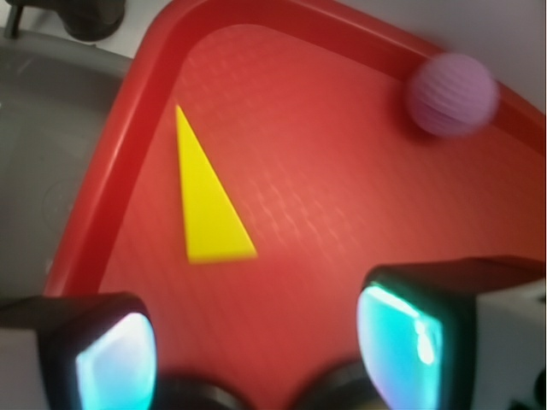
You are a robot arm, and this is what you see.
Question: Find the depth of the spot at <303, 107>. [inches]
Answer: Roughly 6 inches.

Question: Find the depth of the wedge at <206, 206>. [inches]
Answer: Roughly 4 inches.

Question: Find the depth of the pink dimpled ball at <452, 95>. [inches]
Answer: Roughly 5 inches.

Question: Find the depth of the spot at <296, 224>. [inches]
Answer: Roughly 5 inches.

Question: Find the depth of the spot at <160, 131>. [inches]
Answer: Roughly 5 inches.

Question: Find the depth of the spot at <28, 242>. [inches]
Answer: Roughly 5 inches.

